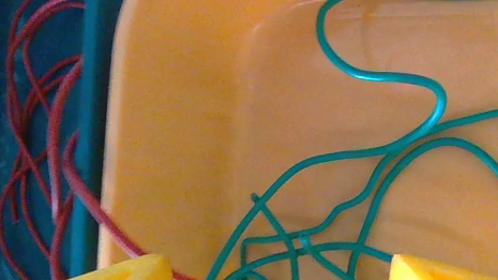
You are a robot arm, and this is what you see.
Question: If the orange bin at pixel x=227, y=92 stays put, must the gripper move to the right to align with it? (yes/no)
Answer: No.

Question: Can you tell me whether moving the gripper 6.7 cm forward would bring its fingertips beyond the orange bin at pixel x=227, y=92? (yes/no)
Answer: No.

